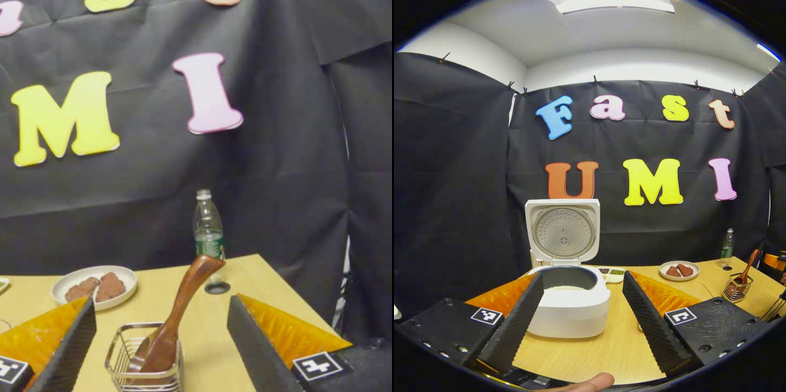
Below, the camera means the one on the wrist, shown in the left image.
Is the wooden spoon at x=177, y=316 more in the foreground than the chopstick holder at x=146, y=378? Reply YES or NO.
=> NO.
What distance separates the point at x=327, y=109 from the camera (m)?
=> Approx. 0.797 m.
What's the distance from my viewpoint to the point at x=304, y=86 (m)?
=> Approx. 0.788 m.
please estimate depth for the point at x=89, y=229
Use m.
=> Approx. 0.752 m.
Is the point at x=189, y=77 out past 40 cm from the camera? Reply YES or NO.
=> YES.
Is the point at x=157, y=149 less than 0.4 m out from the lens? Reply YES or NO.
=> NO.
